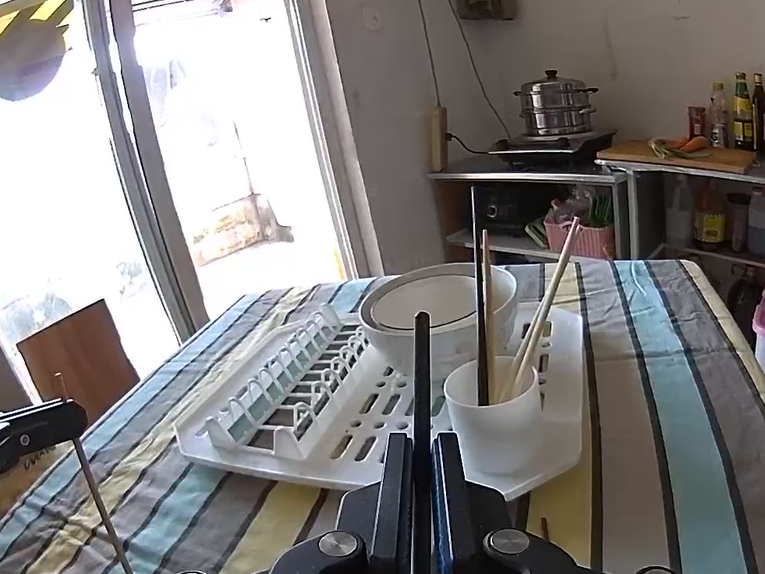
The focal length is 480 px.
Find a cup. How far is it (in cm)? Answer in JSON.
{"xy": [499, 436], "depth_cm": 31.9}
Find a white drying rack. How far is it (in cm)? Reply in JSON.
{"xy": [313, 404], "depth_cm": 46.4}
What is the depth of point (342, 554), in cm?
7.4
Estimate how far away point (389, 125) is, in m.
1.52
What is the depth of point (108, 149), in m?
1.07
